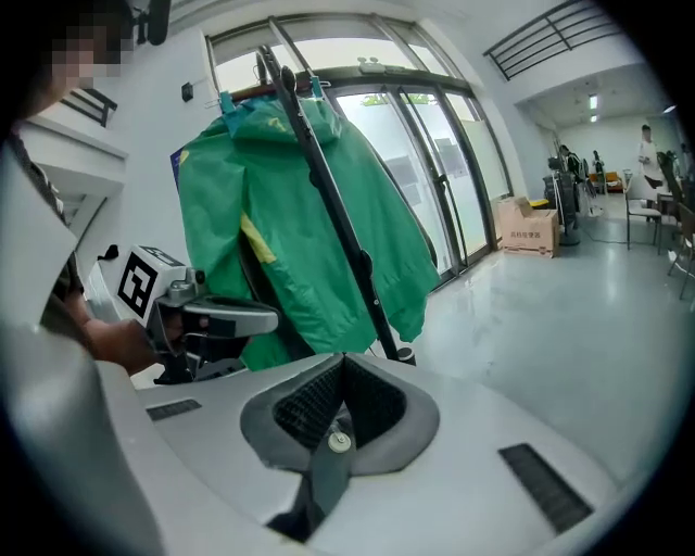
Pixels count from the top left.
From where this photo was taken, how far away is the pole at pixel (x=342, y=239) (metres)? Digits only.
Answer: 0.225
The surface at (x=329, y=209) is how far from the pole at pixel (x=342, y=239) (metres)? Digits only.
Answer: 0.046
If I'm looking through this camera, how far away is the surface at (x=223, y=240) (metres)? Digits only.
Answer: 0.215
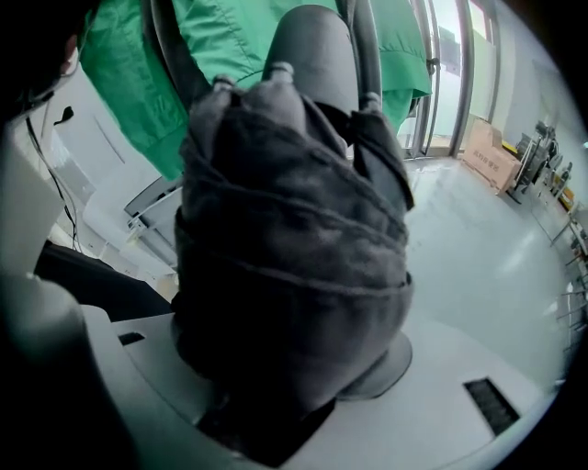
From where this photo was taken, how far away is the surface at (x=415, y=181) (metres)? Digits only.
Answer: 0.990
